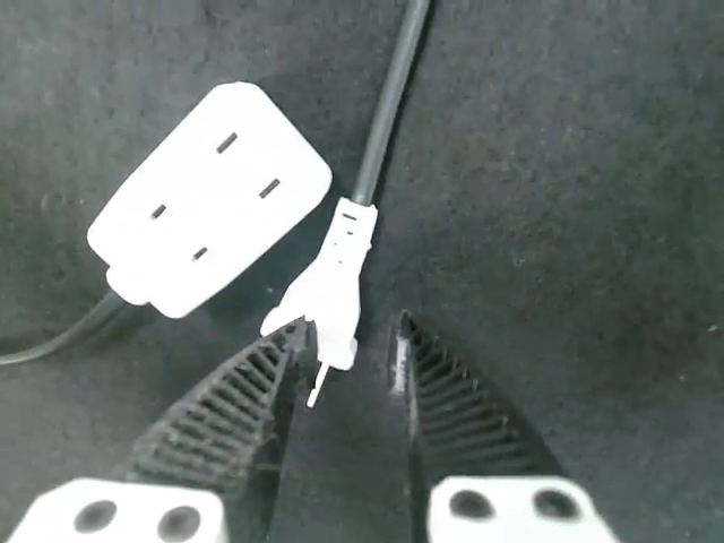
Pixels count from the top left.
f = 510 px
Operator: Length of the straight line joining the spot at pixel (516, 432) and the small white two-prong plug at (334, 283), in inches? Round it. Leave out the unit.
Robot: 2
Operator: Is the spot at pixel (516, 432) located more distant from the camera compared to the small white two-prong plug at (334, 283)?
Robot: no
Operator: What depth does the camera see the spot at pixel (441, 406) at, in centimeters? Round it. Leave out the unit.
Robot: 10
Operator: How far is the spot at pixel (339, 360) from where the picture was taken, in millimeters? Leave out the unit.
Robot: 128
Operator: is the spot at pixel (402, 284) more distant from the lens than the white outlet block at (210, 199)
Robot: yes
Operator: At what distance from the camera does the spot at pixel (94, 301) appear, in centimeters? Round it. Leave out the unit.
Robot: 14
